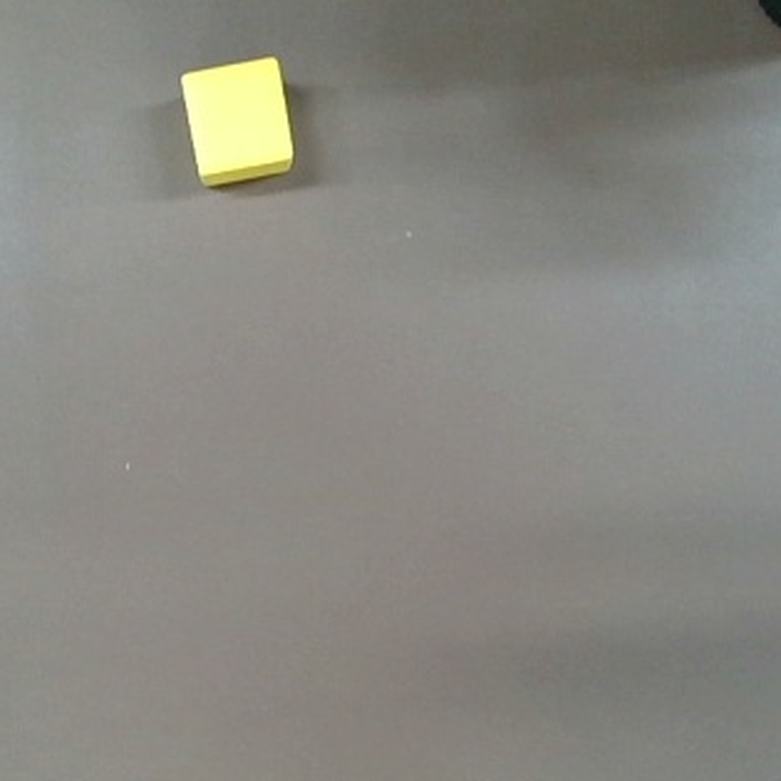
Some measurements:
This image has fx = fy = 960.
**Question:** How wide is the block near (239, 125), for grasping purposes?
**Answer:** 5.1cm, roughly.

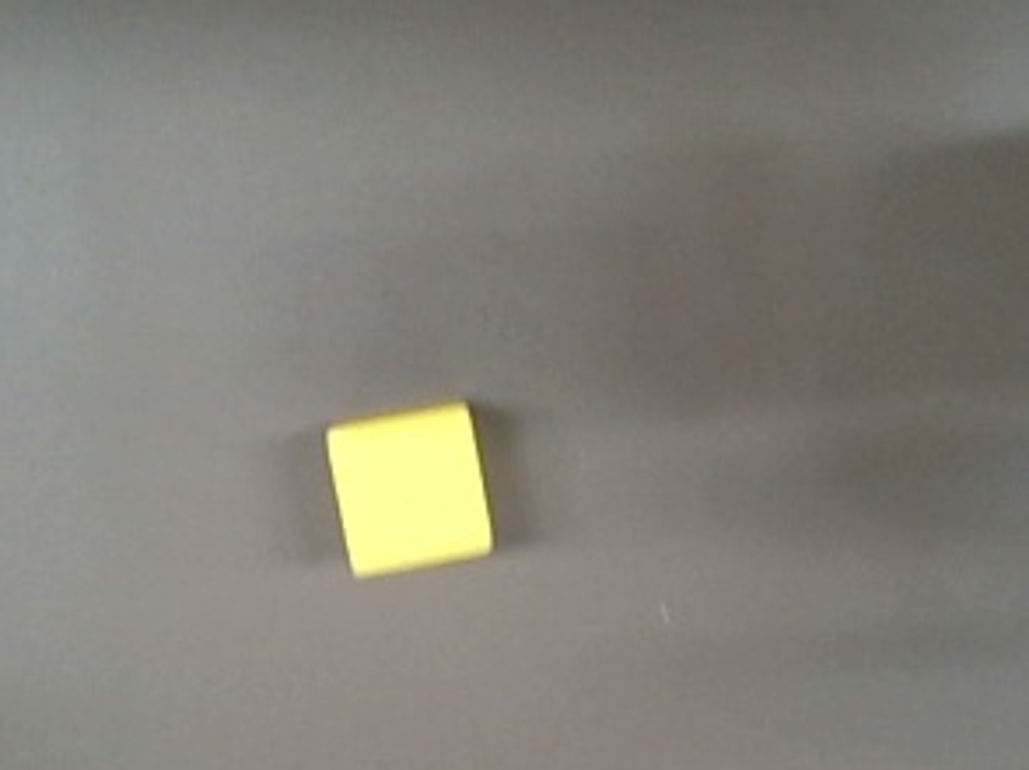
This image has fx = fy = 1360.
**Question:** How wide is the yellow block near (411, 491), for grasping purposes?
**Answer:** 5.1cm, roughly.

